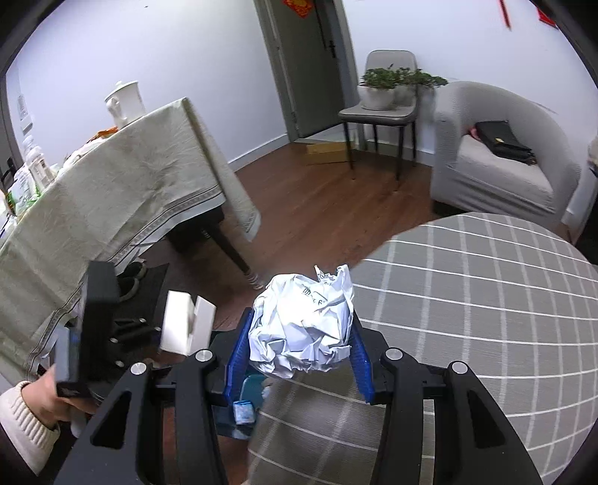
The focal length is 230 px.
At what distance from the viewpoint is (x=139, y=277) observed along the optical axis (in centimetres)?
108.6

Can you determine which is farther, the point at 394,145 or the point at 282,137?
the point at 282,137

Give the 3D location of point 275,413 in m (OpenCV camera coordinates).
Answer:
(-0.016, 0.114, 0.132)

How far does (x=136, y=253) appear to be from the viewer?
0.448m

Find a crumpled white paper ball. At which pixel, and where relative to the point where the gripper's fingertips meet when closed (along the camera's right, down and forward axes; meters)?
[305, 328], offset (0.002, -0.004, -0.037)

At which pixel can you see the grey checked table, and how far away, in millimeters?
(467, 317), 148 millimeters

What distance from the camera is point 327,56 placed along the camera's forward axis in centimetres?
186.2

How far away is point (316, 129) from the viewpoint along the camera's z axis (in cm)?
226.7

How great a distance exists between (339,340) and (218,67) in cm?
204.9

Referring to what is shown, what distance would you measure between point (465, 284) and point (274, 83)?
7.518 feet

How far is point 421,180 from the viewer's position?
122.6 cm

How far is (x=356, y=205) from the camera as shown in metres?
1.161

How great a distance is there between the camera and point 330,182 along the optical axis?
4.539 ft

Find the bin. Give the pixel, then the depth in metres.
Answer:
[253,388], 0.602 metres

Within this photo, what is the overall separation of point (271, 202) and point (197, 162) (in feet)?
2.937

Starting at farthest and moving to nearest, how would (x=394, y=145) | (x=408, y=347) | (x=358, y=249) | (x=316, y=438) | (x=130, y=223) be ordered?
(x=394, y=145), (x=358, y=249), (x=130, y=223), (x=408, y=347), (x=316, y=438)

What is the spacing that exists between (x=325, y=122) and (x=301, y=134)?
38.8 centimetres

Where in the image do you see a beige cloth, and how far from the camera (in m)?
(112, 194), 0.362 m

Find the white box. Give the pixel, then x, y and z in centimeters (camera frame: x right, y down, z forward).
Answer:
(187, 321), at (-11.6, 7.3, 21.2)

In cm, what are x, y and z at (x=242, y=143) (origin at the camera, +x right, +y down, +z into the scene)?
(-49.8, -96.1, 183.2)

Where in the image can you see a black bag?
(501, 142)

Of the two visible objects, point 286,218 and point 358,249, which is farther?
point 286,218

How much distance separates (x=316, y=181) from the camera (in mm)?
1429
